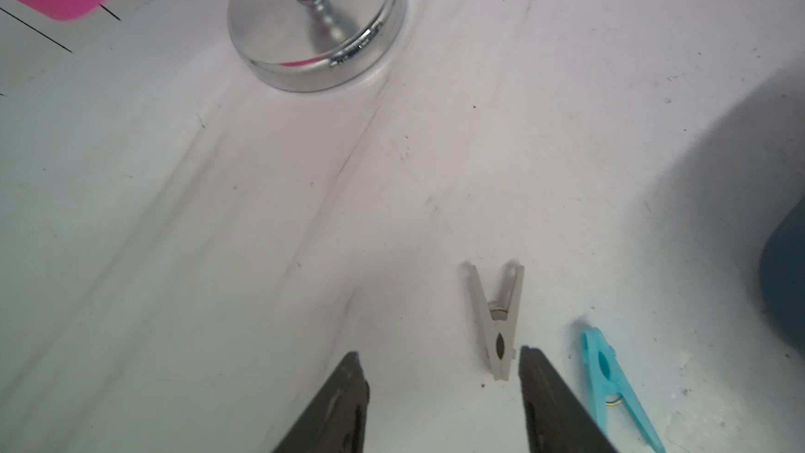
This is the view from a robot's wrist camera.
Question: How far is it, along the gripper's heading, from the fingertips to the grey clothespin located at column 498, row 320? (Unit: millimetres)
Answer: 58 mm

Question: Is the grey clothespin located at column 498, row 320 to the gripper's left or to its right?
Answer: right

